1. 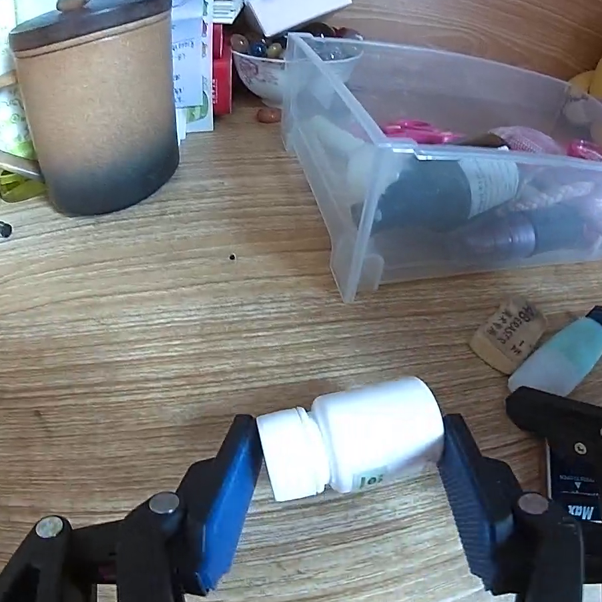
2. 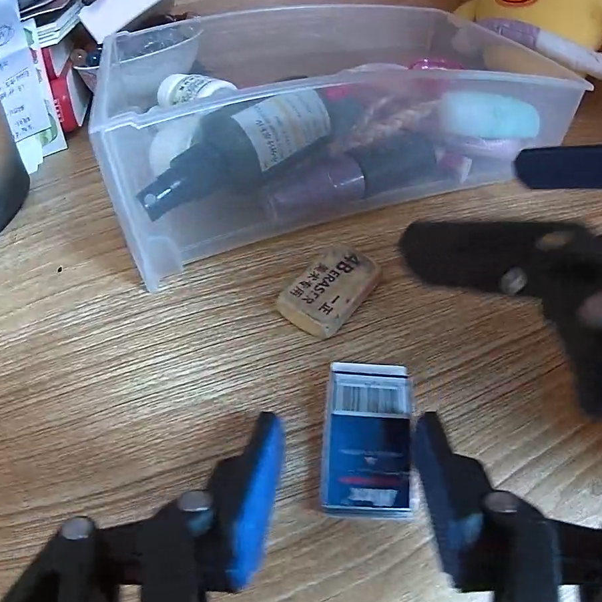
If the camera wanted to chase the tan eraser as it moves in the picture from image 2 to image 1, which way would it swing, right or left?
right
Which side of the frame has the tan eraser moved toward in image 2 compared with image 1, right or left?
left
